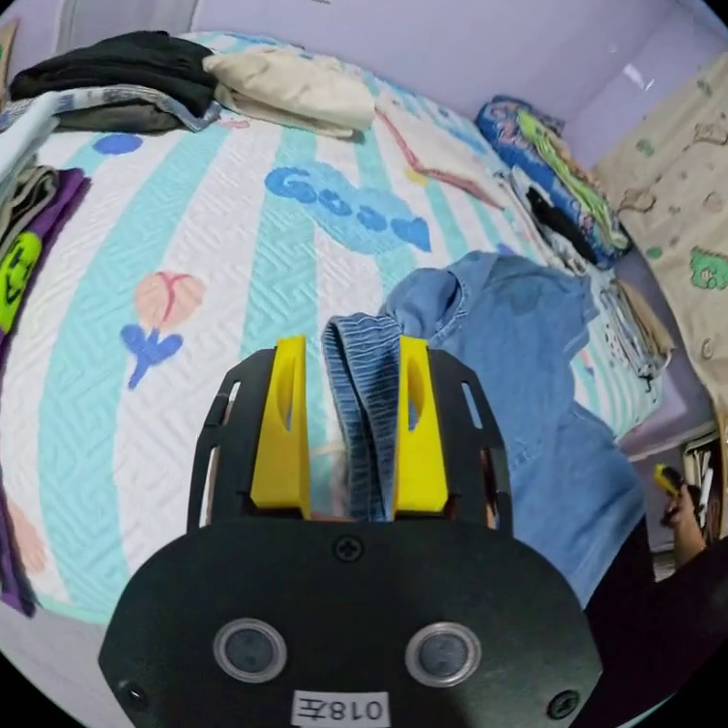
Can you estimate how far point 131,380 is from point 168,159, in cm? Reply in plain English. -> 33.9 cm or so.
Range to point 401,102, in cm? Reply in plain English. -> Depth: 89.5 cm.
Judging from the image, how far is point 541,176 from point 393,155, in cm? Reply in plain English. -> About 109.2 cm, straight-line.
